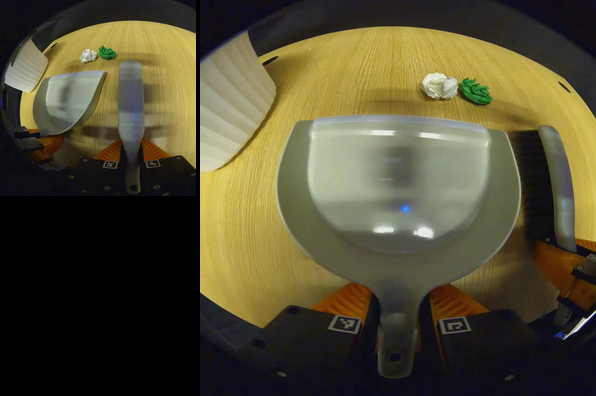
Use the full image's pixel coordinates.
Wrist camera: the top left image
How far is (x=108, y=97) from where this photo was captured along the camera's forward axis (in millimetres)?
164

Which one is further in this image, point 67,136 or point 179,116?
point 67,136

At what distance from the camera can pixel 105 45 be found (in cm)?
21.3

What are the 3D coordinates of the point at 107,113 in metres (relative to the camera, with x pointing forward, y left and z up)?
(0.155, -0.017, -0.033)

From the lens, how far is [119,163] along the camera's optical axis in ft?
0.22

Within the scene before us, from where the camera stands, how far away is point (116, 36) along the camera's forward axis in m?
0.21

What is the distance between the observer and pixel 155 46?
0.15m

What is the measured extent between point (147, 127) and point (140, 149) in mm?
47

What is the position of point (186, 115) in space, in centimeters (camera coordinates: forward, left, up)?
(9.0, -15.2, -3.5)

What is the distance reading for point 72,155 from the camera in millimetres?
170

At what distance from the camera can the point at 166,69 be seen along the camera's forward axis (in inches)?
4.97

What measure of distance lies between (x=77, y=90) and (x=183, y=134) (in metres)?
0.24

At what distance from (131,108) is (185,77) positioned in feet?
0.48

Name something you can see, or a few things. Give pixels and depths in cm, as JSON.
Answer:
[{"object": "dustpan", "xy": [71, 100], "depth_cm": 19.6}, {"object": "white ball", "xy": [88, 55], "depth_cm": 19.2}, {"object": "small grey broom", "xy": [131, 98], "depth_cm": 10.0}]

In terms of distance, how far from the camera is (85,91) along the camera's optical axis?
0.18 metres

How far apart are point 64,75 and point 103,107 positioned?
16.3 centimetres

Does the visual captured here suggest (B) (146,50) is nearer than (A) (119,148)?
No

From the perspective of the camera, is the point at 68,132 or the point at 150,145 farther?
the point at 68,132
